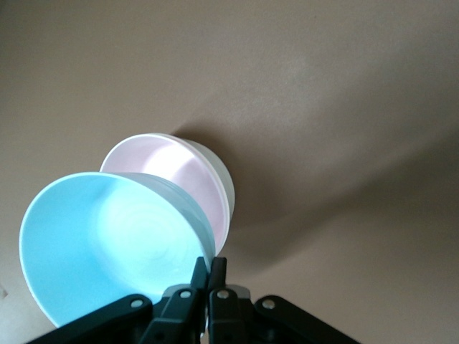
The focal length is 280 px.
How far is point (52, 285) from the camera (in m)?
0.169
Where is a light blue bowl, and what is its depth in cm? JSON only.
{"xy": [105, 236], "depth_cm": 19.9}
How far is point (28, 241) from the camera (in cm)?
16.1
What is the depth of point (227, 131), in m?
0.240
